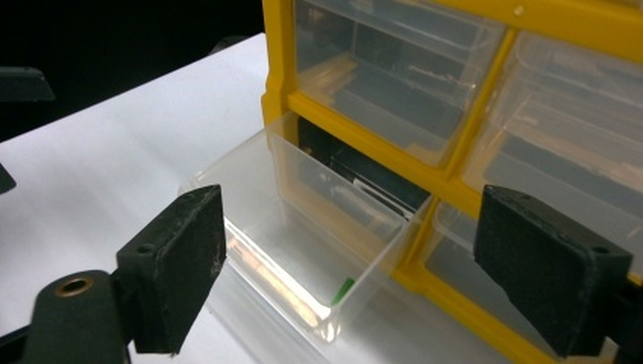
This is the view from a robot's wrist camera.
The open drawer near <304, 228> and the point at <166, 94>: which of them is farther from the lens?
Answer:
The point at <166, 94>.
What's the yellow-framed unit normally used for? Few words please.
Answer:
storing and sorting small items
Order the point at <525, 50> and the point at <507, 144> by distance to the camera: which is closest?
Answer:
The point at <525, 50>.
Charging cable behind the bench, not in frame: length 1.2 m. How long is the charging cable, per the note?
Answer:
1.2 m
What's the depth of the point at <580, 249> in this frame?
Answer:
6.5 centimetres.
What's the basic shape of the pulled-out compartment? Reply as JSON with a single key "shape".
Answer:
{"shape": "rectangular open-top box"}
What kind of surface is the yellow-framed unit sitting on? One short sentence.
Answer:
It's sitting on a plain white tabletop-like surface.
